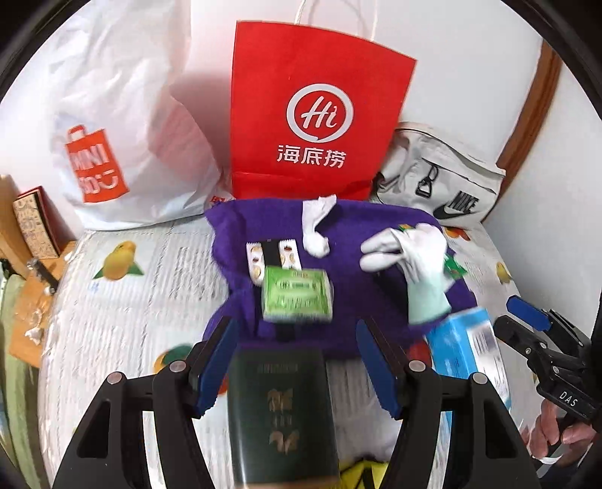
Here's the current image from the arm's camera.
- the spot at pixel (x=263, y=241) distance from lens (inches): 11.7
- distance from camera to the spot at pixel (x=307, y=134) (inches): 10.6
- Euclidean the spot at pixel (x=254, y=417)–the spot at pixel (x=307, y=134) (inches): 12.2
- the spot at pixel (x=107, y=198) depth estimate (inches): 7.9
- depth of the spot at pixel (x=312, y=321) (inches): 9.3
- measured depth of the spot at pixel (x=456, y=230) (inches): 16.9
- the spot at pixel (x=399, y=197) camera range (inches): 14.8
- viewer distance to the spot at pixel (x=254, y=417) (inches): 5.3
